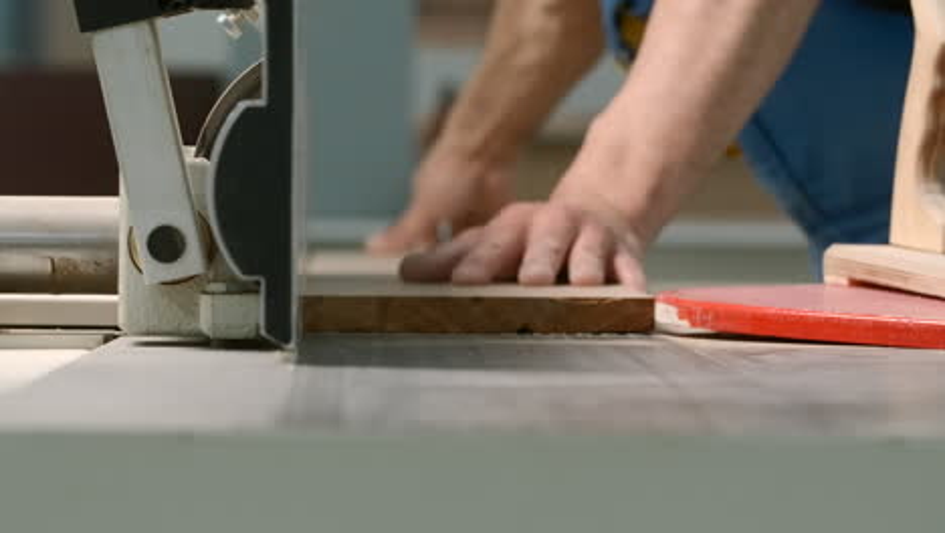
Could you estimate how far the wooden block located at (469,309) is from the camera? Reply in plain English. The wooden block located at (469,309) is at a depth of 1043 mm.
